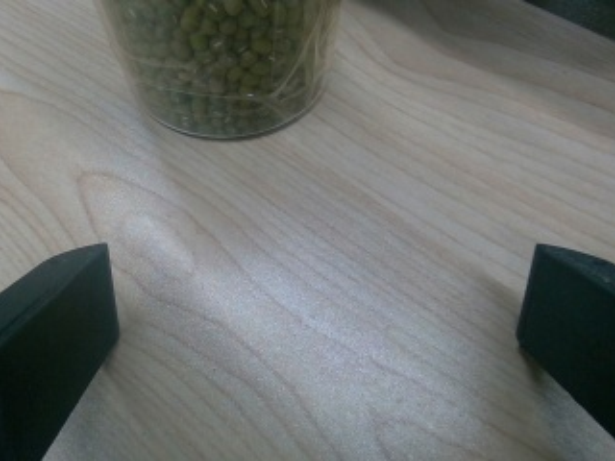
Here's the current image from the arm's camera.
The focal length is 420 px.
* **depth order the spot at pixel (202, 173) vs the spot at pixel (172, 310) - farther:** The spot at pixel (202, 173).
* **depth order the spot at pixel (137, 116) vs the spot at pixel (220, 246) - farther:** The spot at pixel (137, 116).
* **the spot at pixel (404, 185) camera depth:** 13.1 centimetres.
* **point-to-point distance the spot at pixel (202, 173)–the spot at pixel (172, 310):** 4.4 centimetres.
* **the spot at pixel (379, 198) observed depth:** 12.8 centimetres.
* **camera range to the spot at pixel (517, 121):** 14.6 centimetres.
